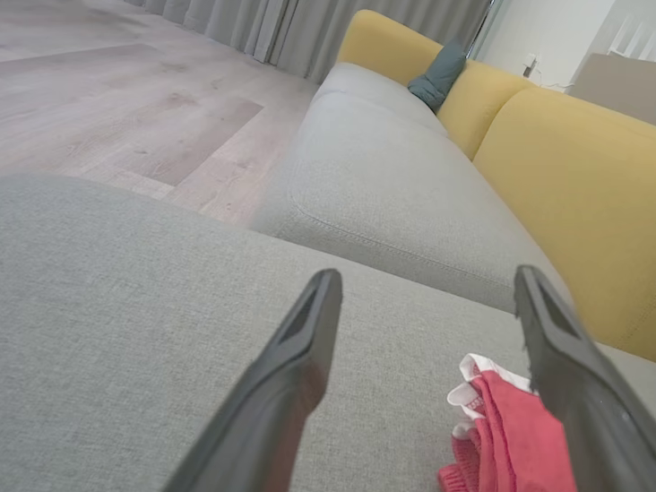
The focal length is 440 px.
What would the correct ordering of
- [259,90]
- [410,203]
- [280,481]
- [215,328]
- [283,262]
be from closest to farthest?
[280,481] < [215,328] < [283,262] < [410,203] < [259,90]

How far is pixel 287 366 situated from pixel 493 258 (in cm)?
67.0

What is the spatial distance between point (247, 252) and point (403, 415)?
0.213m

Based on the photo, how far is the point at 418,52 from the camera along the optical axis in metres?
2.593

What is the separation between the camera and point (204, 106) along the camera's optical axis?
2.023 meters

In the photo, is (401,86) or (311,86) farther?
(311,86)

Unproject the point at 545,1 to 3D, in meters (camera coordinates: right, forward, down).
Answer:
(1.193, 2.231, -1.378)

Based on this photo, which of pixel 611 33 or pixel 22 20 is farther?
pixel 22 20

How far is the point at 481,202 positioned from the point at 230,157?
993mm

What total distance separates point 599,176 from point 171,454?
0.905 metres

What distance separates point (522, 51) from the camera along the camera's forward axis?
2.303 metres

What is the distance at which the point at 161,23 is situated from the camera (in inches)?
128.85

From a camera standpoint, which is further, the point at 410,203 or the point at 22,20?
the point at 22,20

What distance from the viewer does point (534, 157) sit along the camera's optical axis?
1.129 metres

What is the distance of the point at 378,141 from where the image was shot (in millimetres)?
1031

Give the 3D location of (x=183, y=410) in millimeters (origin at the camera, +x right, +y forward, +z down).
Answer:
(-76, 255, 88)

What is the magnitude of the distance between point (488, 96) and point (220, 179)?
1077 mm

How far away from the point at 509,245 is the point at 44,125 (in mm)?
1268

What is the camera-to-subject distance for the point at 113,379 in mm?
261

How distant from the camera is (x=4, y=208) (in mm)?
382

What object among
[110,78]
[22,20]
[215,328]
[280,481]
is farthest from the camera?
[22,20]

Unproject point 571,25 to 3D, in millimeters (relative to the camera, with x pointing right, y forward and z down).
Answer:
(1114, 1836, -1036)

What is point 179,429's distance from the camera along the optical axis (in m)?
0.244
